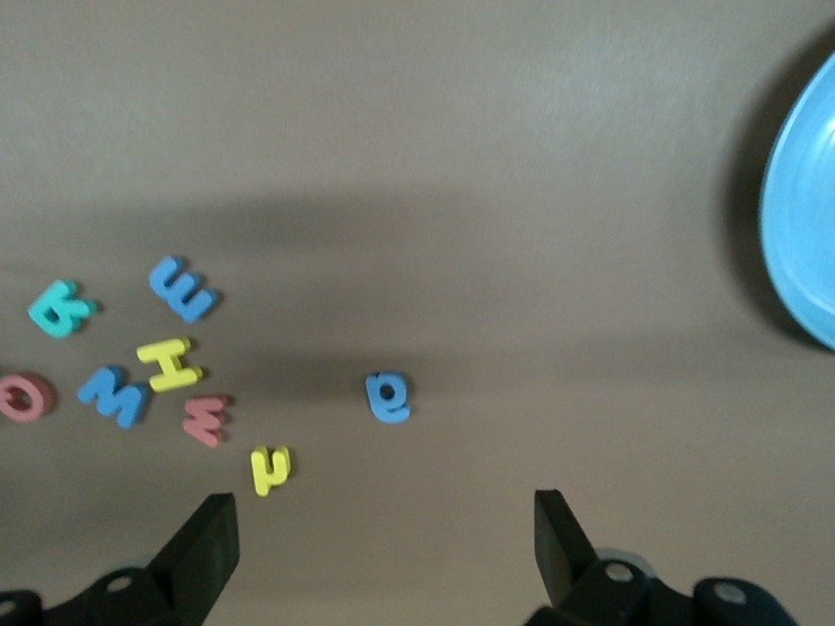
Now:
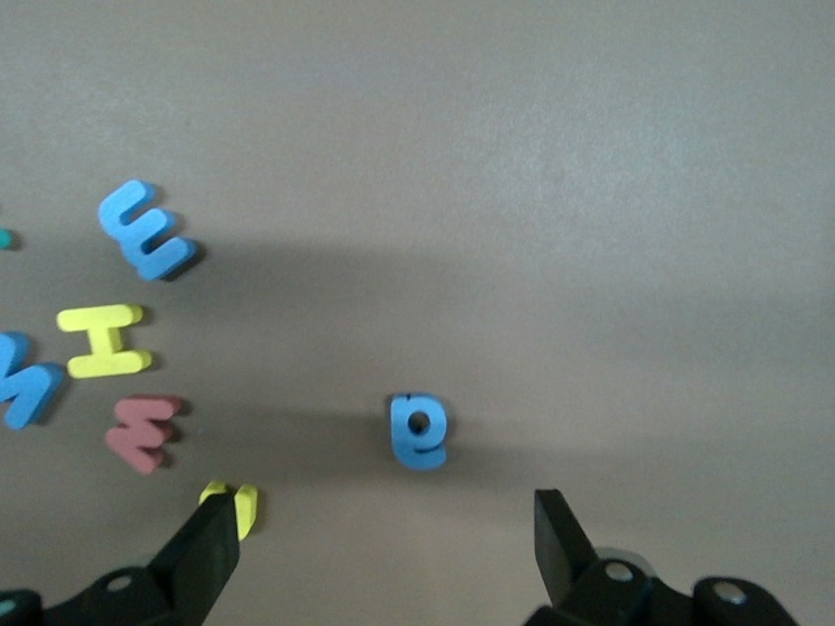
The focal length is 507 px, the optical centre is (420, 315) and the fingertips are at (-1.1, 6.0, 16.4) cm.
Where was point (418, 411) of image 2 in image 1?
[385, 384]
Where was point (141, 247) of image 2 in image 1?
[181, 300]
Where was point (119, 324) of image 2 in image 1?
[177, 352]
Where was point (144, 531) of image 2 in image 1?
[220, 484]
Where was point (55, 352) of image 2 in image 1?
[140, 375]
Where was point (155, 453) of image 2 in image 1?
[217, 432]
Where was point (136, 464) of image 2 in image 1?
[206, 441]
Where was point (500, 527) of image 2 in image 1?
[458, 455]
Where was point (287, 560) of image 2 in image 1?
[315, 493]
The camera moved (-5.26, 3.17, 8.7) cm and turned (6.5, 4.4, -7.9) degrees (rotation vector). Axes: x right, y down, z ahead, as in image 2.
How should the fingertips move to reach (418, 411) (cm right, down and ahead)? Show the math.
In image 1: (385, 384)
Lens distortion: small
Corrected for the turn = (385, 384) rotated by (-6.5, -4.4, 7.9) degrees = (331, 436)
Parallax in x = 331 - 418 = -87 px
Pixels from centre = 331 - 420 = -89 px
Depth = (focal length * move right - pixels from centre * move ahead) / parallax = (507 * (-5.26) - (-89) * 8.7) / (-87) = (-2666.82 - (-774.3)) / (-87) = -1892.52 / (-87) = 21.8 cm
Right of the camera = (x - centre x) * depth / focal length = (418 - 420) * 21.8 / 507 = -0.1 cm
Down from the camera = (y - centre y) * depth / focal length = (411 - 315) * 21.8 / 507 = 4.1 cm
Offset = (right, down, depth) - fingertips = (-0.1, 4.1, 21.8) - (-1.1, 6.0, 16.4) = (1.0, -1.9, 5.4) cm
Between the fingers? no
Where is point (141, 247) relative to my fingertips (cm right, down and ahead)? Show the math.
In image 1: (181, 300)
Lens distortion: small
Corrected for the turn = (181, 300) rotated by (-6.5, -4.4, 7.9) degrees = (132, 321)
Parallax in y = 321 - 247 = 74 px
Pixels from centre = 321 - 315 = 6 px
Depth = (focal length * move down - pixels from centre * move ahead) / parallax = (507 * 3.17 - 6 * 8.7) / 74 = (1607.19 - 52.2) / 74 = 1554.99 / 74 = 21.0 cm
Right of the camera = (x - centre x) * depth / focal length = (141 - 420) * 21.0 / 507 = -11.6 cm
Down from the camera = (y - centre y) * depth / focal length = (247 - 315) * 21.0 / 507 = -2.8 cm
Offset = (right, down, depth) - fingertips = (-11.6, -2.8, 21.0) - (-1.1, 6.0, 16.4) = (-10.5, -8.8, 4.6) cm
Between the fingers? no
